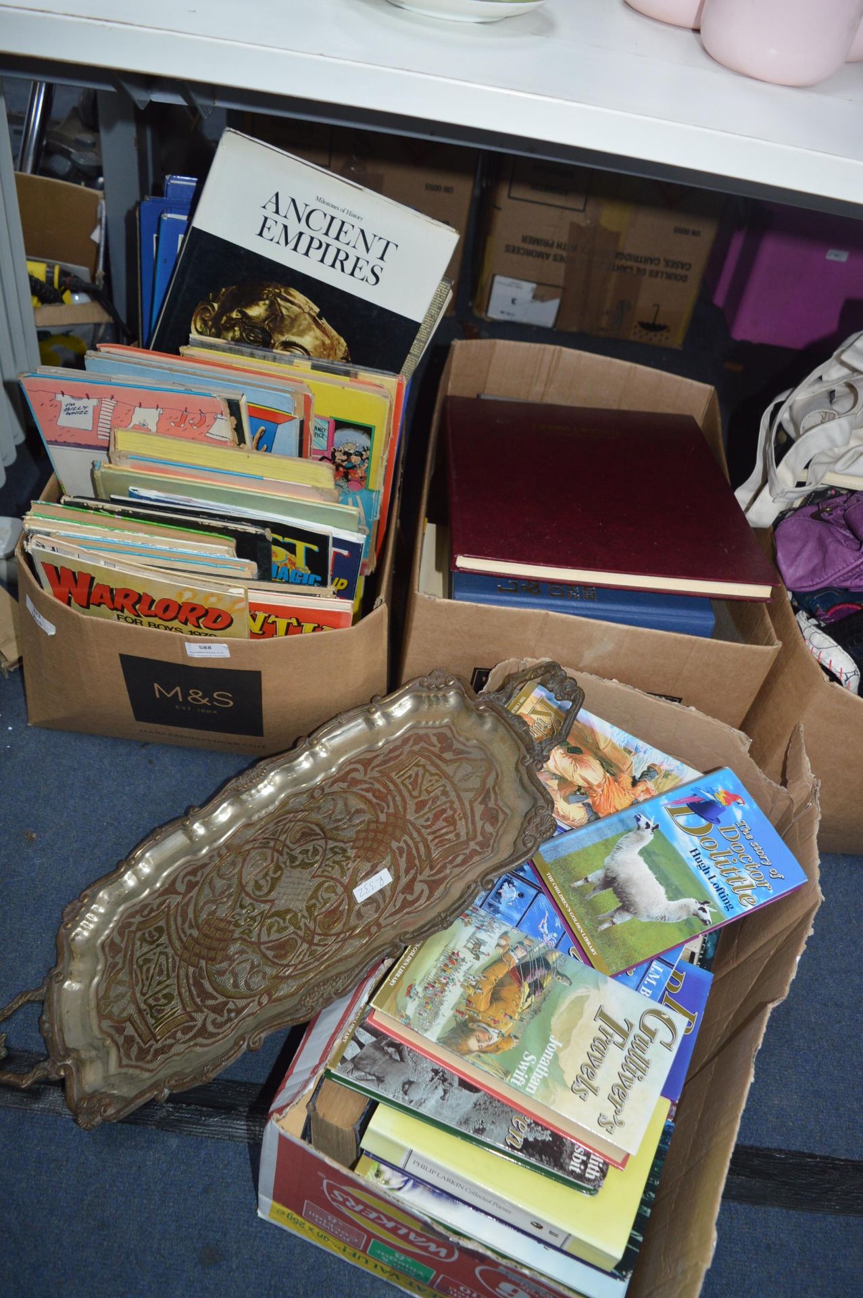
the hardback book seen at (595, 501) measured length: 1.2 ft.
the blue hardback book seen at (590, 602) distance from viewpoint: 3.9 ft.
